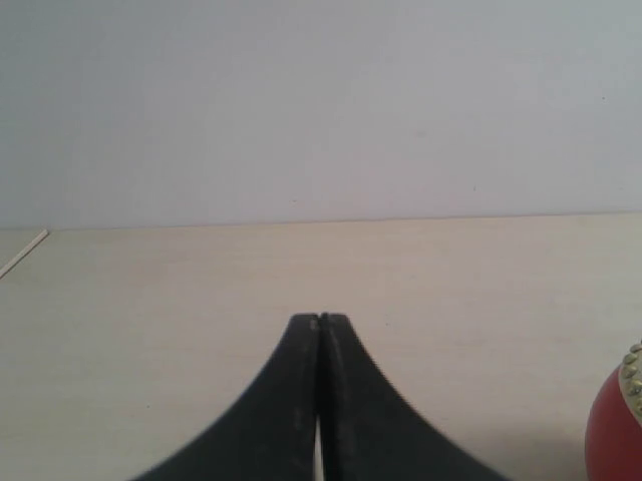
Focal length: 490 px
Q: what depth is the spot at x=321, y=177 at
Tell me briefly.
A: Close to 67.2 cm.
Q: Where in the image do you see the thin pale strip, and how far from the camera (in cm)?
A: x=22, y=254, 64.5 cm
Q: Point to the drum, then give the depth in cm.
A: x=615, y=436, 25.9 cm
Q: If you measured straight from the spot at x=354, y=83 to the spot at x=357, y=225 with a ruler, what would you get? Tell me briefly.
A: About 19.4 cm apart.
